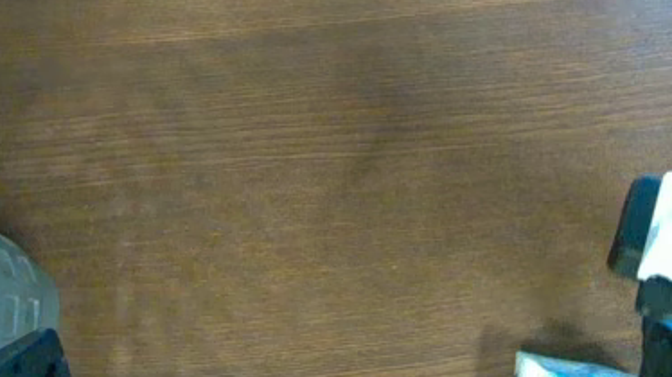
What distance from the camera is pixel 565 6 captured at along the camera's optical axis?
41.7 centimetres

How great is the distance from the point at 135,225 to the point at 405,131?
0.652 ft

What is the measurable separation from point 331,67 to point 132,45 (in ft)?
0.511

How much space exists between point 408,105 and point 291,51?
0.097 m

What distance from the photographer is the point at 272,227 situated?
0.402m

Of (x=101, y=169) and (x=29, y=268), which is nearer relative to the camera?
(x=29, y=268)

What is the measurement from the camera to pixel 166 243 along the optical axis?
16.05 inches

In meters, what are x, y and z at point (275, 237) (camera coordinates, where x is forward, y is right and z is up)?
(0.401, -0.040, -0.033)

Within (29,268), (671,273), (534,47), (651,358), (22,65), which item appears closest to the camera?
(651,358)

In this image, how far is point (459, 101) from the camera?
40.9 centimetres

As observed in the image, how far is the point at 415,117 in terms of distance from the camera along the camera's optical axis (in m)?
0.409

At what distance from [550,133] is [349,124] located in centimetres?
14.0

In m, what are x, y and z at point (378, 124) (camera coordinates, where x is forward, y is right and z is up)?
(0.411, 0.030, 0.045)

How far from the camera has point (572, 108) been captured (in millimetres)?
399

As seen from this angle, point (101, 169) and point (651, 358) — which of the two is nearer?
point (651, 358)

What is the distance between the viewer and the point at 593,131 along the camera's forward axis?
0.394 m

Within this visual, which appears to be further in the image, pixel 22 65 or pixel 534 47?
pixel 22 65

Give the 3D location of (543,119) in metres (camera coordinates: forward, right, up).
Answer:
(0.400, 0.145, 0.048)

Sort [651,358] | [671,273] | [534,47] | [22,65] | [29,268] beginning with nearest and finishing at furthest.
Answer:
[651,358], [671,273], [29,268], [534,47], [22,65]

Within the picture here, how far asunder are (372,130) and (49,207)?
0.775 feet

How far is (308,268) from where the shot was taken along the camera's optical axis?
393 millimetres

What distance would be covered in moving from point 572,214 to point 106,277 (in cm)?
31.6

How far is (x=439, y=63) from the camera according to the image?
417 millimetres
